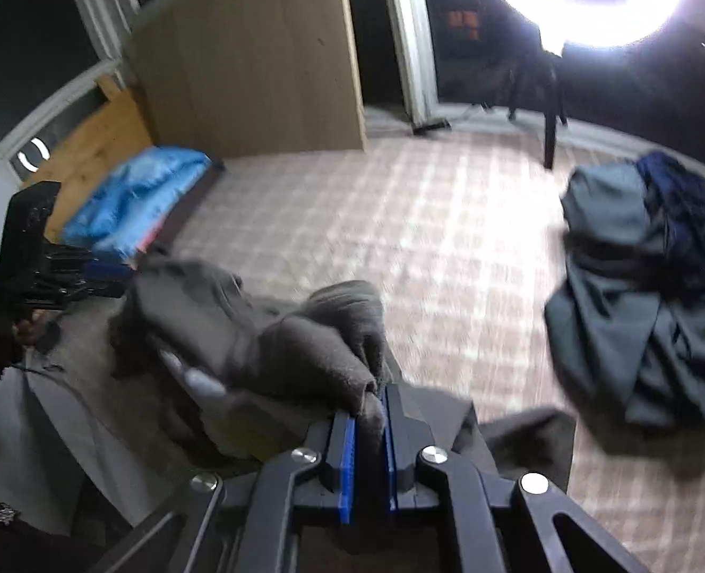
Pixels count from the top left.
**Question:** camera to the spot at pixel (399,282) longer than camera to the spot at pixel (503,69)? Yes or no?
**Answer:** No.

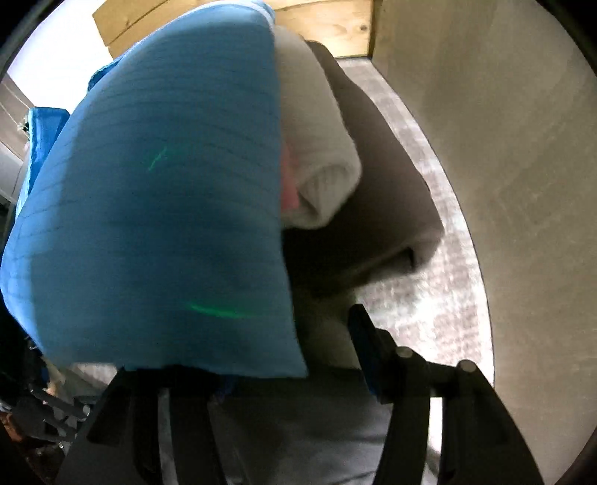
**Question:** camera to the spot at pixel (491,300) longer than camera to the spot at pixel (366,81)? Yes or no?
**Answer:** No.

